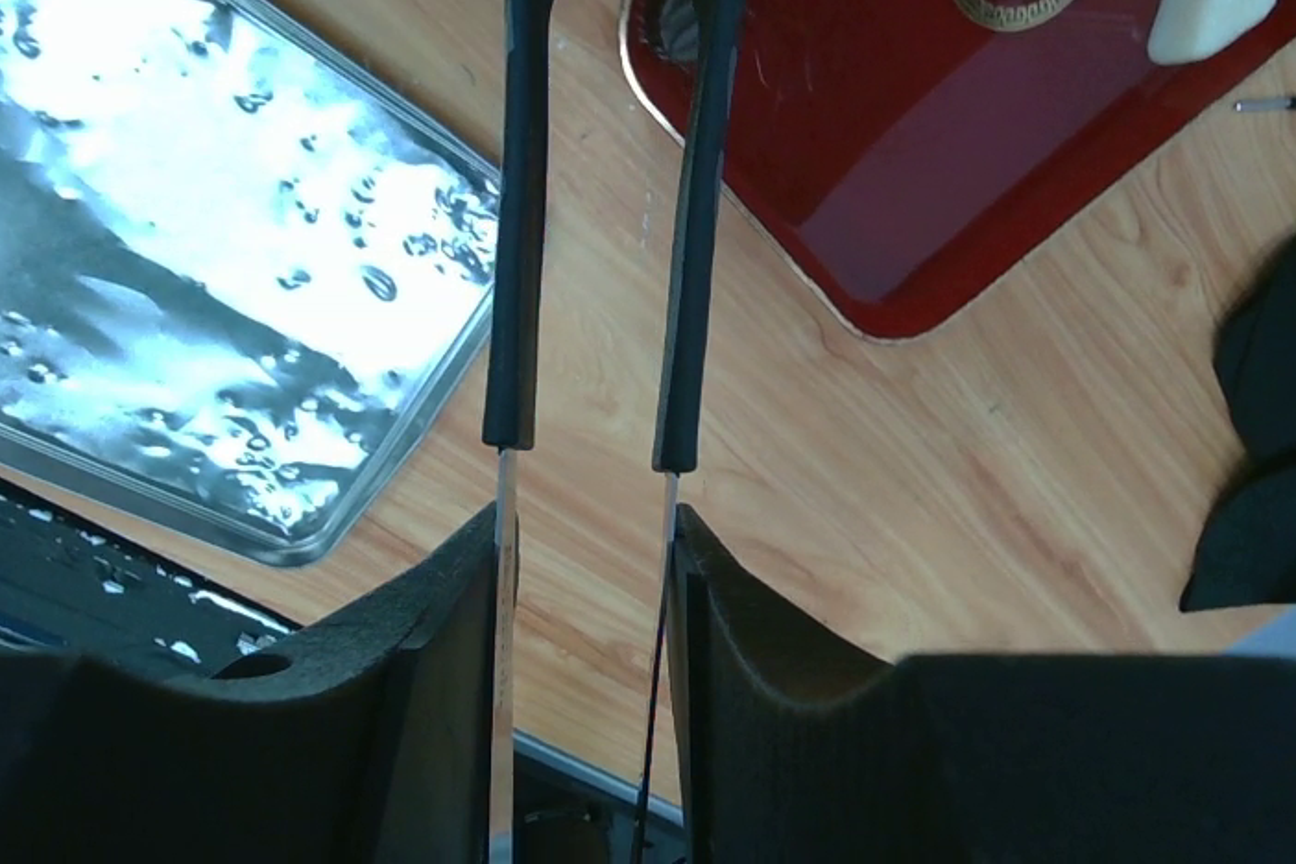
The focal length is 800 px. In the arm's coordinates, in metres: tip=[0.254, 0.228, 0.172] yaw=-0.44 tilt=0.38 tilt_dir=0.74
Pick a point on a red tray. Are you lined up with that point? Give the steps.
Red tray: pixel (935, 130)
Spot straight below the gripper: (538, 261)
Offset right in the picture ~ 0.139 m
Offset up in the picture ~ 0.042 m
Picture right, in the arm's axes = (cos(yaw), sin(yaw)) = (cos(-0.44), sin(-0.44)) = (0.905, -0.426)
Picture up, in the arm's axes = (-sin(yaw), cos(yaw)) = (0.426, 0.905)
Move = offset right * picture right + offset up * picture up = 0.139 * (0.905, -0.426) + 0.042 * (0.426, 0.905) = (0.144, -0.021) m
Target = tip + move = (0.254, 0.228) + (0.144, -0.021) = (0.398, 0.207) m
Length of the move = sqrt(0.144**2 + (-0.021)**2) = 0.146 m
Lined up (within 0.02 m)? 0.146 >= 0.02, so no
